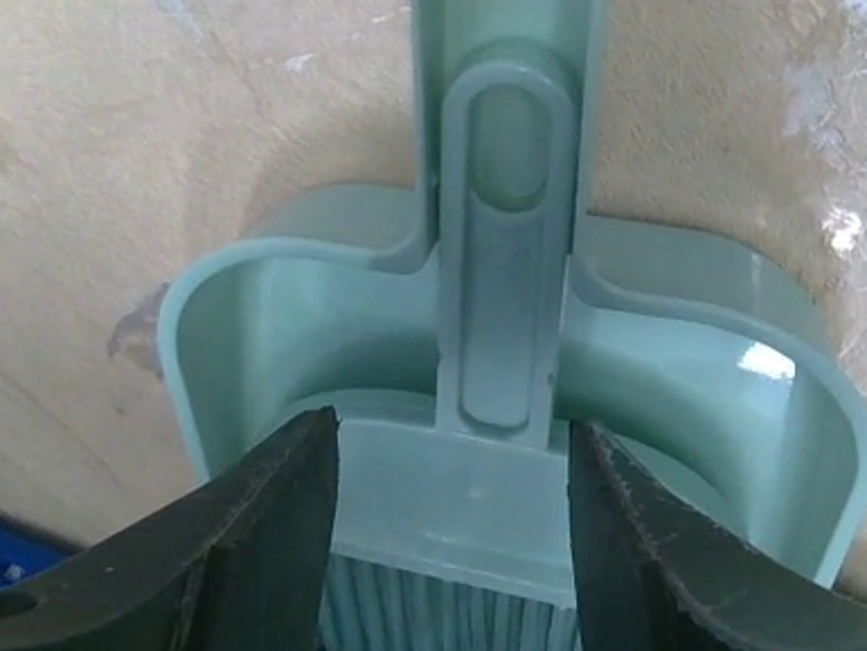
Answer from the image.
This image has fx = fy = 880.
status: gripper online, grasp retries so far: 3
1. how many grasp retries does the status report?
3 retries
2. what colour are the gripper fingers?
Dark grey or black
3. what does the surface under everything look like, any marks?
It is rough and mottled, with scuffs and shiny patches.
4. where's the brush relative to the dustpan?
The brush is nested inside the dustpan.
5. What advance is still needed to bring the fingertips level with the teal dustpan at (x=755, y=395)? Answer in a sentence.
Projected onto the approach axis, the distance from the fingertips to the teal dustpan at (x=755, y=395) comes to 0.9 inches.
